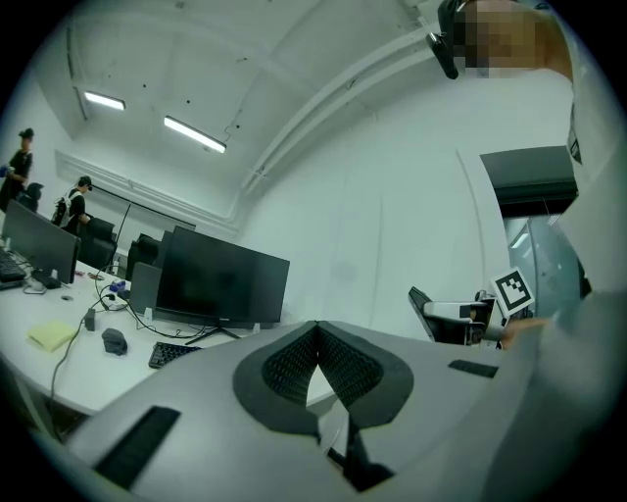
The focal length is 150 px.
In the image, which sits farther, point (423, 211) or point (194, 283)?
point (423, 211)

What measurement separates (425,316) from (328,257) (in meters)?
0.80

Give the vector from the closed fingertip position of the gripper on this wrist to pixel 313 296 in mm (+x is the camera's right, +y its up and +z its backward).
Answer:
(-16, -261, -876)

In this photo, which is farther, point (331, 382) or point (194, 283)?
point (194, 283)

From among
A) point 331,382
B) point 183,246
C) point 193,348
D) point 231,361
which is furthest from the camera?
point 183,246

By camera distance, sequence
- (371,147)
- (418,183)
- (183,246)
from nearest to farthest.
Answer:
(183,246) → (418,183) → (371,147)

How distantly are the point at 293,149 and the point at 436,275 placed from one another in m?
2.57

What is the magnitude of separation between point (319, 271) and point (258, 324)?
522mm

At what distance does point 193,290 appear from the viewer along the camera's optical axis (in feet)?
1.66

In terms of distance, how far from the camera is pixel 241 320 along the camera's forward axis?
2.087ft

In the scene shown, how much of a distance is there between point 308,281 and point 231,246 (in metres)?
0.60

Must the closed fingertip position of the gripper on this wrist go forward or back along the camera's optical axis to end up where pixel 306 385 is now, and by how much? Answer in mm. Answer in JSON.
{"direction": "back", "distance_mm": 27}

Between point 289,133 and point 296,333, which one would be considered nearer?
point 296,333

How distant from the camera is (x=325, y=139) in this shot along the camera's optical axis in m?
1.67

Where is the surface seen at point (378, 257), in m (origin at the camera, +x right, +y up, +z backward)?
(0.333, -0.034, -0.728)

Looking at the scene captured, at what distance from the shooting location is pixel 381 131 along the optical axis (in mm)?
973

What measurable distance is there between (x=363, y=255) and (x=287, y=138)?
75.49 inches

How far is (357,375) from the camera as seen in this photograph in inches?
2.54

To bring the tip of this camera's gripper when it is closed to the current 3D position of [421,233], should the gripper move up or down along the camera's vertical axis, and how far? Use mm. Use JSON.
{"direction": "up", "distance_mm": 132}

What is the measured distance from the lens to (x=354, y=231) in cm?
89.9

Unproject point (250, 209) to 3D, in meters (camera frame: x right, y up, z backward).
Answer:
(-1.468, 0.954, -3.182)

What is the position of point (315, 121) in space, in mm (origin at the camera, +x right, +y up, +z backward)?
(20, 1446, -1337)

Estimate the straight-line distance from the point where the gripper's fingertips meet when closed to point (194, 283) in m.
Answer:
0.65

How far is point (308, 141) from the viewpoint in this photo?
78.95 inches

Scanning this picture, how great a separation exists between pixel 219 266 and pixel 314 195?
1.09m

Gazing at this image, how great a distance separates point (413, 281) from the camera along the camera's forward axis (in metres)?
0.56

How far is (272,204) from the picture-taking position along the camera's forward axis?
223.4cm
